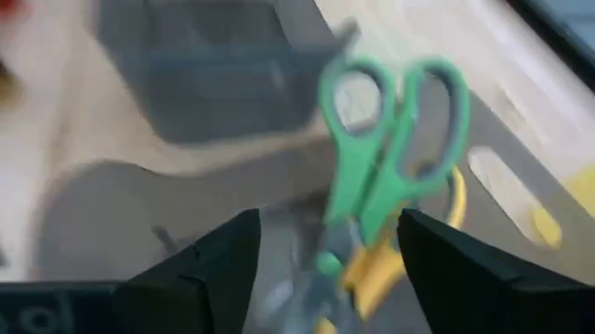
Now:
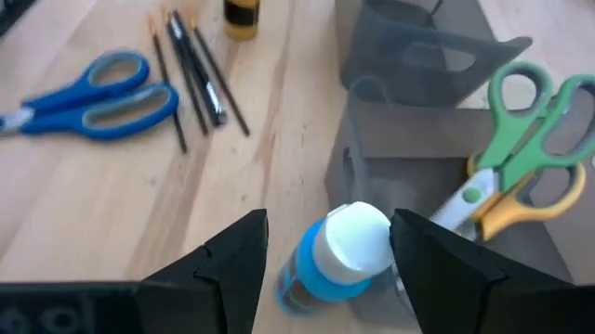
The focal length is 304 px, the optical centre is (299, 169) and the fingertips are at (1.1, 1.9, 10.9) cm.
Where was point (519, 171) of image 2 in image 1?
[379, 213]
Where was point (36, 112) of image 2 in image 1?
out of view
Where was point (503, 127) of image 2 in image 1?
[346, 154]
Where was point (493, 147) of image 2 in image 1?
[341, 187]
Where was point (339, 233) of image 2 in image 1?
out of view
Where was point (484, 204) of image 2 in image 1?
[352, 266]
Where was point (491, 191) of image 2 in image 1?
[356, 248]
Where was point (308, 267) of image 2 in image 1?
out of view
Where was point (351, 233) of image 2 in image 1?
out of view
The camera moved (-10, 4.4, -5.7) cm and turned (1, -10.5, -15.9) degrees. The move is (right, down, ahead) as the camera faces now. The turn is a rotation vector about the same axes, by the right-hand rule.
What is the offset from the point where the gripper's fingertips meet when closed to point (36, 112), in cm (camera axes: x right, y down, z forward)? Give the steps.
Match in image 1: out of view, so can't triangulate
Estimated depth ~ 21.1 cm
Right of the camera ~ -18.5 cm
Down from the camera ~ -4.0 cm
From the fingertips = (right, down, depth) - fingertips = (-18.5, -4.0, 21.1) - (1.1, 1.9, 10.9) = (-19.6, -5.9, 10.2) cm
Would the fingertips close on that exact spot? no
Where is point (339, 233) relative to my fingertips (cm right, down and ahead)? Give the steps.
Match in image 1: out of view, so can't triangulate
Estimated depth ~ 10.5 cm
Right of the camera = (x - centre x) * depth / focal length = (339 - 299) * 10.5 / 304 = 1.4 cm
Down from the camera = (y - centre y) * depth / focal length = (233 - 169) * 10.5 / 304 = 2.2 cm
From the fingertips = (right, down, depth) - fingertips = (1.4, 2.2, 10.5) - (1.1, 1.9, 10.9) = (0.3, 0.3, -0.4) cm
Would the fingertips close on that exact spot? yes
